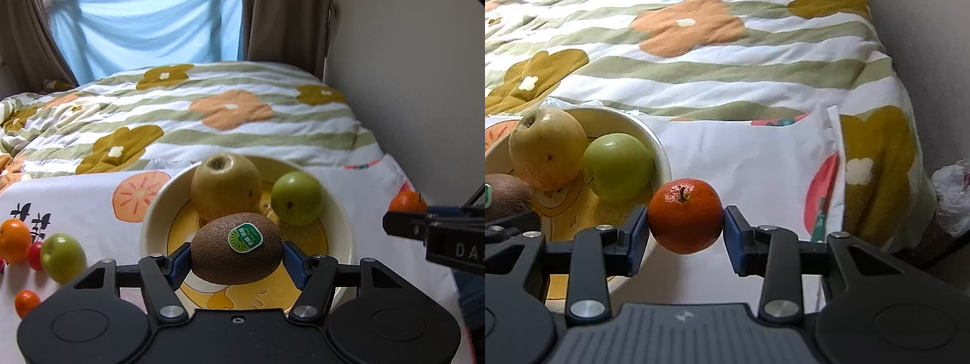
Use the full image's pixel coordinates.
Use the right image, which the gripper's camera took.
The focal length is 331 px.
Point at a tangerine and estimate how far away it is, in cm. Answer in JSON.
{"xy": [684, 215], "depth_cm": 12.4}
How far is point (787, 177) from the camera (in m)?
0.265
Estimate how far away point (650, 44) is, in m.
0.748
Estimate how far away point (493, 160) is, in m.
0.288
